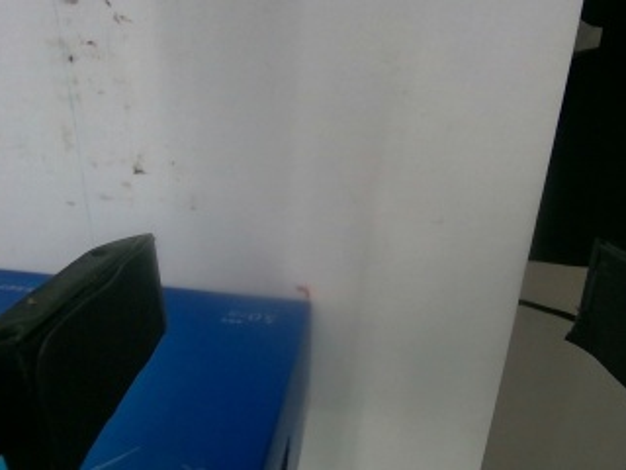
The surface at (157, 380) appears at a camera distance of 21.7 centimetres.
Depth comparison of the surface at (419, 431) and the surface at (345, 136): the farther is the surface at (419, 431).
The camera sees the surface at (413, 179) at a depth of 26.2 centimetres.
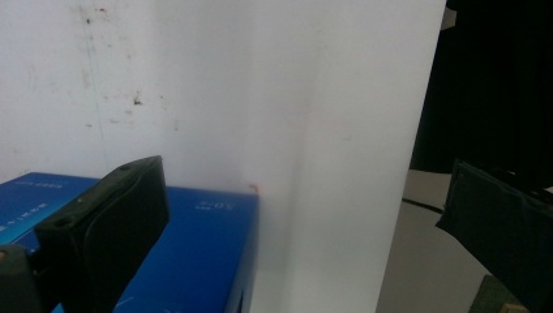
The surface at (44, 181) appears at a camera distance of 27.7 centimetres.
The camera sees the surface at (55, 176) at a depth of 28.8 centimetres.
